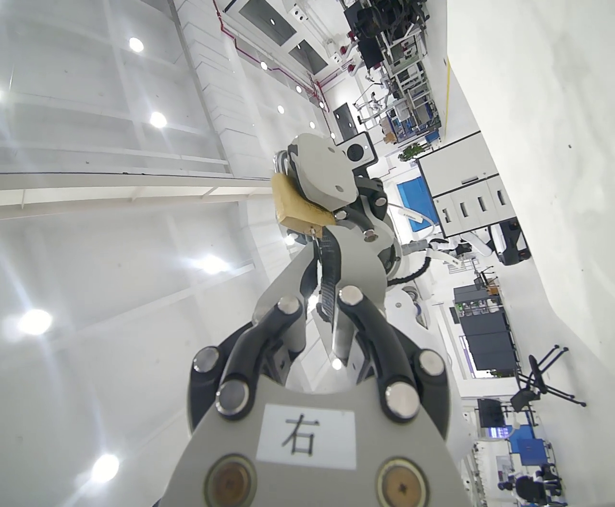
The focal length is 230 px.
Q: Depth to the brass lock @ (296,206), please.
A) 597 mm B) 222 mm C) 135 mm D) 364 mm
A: C) 135 mm
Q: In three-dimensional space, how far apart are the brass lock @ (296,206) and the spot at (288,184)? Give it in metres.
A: 0.016 m.
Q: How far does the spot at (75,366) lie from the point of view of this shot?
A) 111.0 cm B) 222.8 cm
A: B) 222.8 cm
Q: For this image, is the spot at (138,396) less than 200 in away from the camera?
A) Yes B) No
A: A) Yes
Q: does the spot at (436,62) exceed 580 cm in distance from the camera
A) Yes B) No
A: B) No
